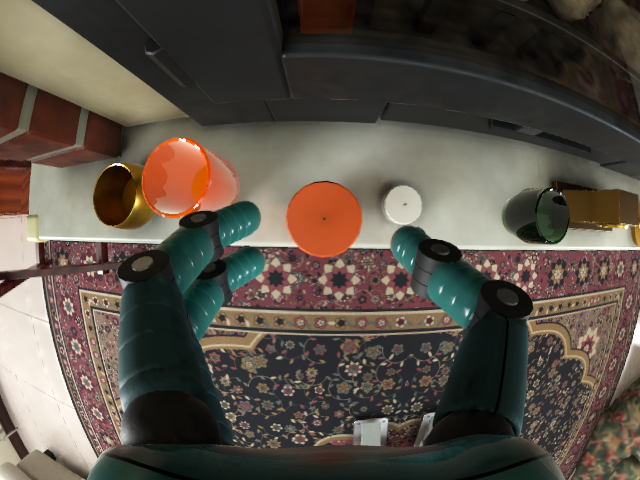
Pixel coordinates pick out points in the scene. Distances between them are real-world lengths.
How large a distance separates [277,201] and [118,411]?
3.405ft

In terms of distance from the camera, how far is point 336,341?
2.195 ft

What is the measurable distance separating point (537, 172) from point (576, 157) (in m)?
0.095

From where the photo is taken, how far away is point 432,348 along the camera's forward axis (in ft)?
2.200

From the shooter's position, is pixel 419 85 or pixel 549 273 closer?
pixel 419 85

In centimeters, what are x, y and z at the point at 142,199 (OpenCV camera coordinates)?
(-17.0, -3.9, 23.2)

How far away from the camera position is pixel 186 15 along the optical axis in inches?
2.82

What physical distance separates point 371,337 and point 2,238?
1.538 metres

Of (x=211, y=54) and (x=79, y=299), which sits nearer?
(x=211, y=54)

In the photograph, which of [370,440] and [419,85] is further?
[370,440]

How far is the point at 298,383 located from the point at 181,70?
733 millimetres

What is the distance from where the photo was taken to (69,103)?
167mm

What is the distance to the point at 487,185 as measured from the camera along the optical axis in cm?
27.0

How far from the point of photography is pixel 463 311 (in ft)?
0.272

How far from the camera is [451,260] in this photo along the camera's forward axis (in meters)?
0.096

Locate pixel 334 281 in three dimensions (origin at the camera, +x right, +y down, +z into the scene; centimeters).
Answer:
(3.4, 9.8, 65.8)

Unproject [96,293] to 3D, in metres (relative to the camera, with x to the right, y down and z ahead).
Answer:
(-0.687, 0.164, 0.666)

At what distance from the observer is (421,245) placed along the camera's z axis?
10.6cm

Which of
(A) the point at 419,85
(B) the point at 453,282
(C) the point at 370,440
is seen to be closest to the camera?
(B) the point at 453,282

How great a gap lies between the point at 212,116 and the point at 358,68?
0.170m

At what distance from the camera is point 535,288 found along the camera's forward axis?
65.9 centimetres

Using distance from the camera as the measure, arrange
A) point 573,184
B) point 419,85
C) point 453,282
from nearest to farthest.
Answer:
point 453,282 < point 419,85 < point 573,184

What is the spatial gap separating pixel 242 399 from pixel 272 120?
728 mm
